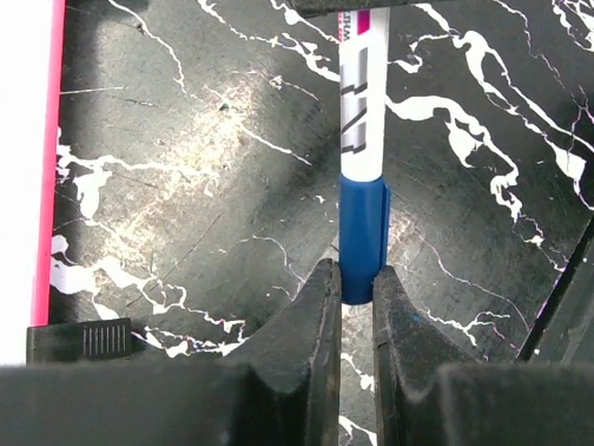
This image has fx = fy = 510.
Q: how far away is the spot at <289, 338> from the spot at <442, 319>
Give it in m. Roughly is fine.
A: 0.15 m
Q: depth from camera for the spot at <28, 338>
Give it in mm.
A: 160 mm
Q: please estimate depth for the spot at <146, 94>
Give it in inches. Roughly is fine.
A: 8 in
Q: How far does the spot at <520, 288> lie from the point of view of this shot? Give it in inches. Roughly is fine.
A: 9 in
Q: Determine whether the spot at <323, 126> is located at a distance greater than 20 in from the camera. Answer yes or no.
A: no
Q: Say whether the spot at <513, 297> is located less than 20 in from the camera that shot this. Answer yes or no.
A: yes
